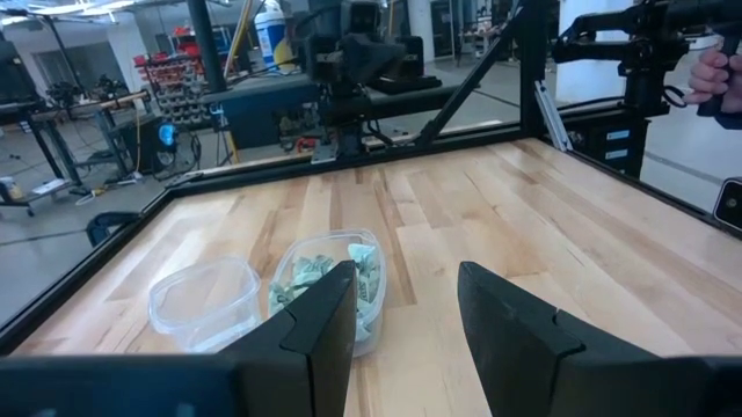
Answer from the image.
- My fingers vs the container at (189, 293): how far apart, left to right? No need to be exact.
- 222 millimetres to the left.
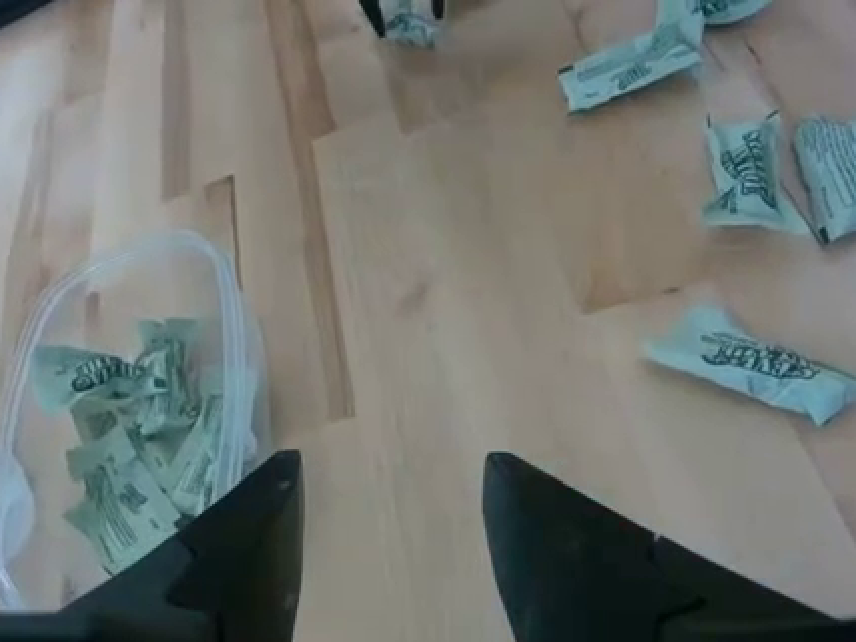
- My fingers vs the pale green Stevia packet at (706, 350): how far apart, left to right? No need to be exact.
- 105 millimetres to the right.
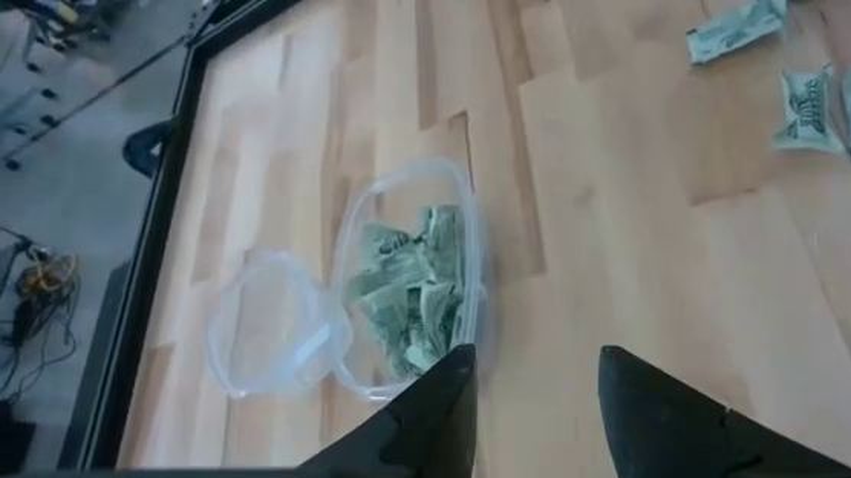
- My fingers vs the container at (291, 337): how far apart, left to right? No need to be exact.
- 166 millimetres to the left.
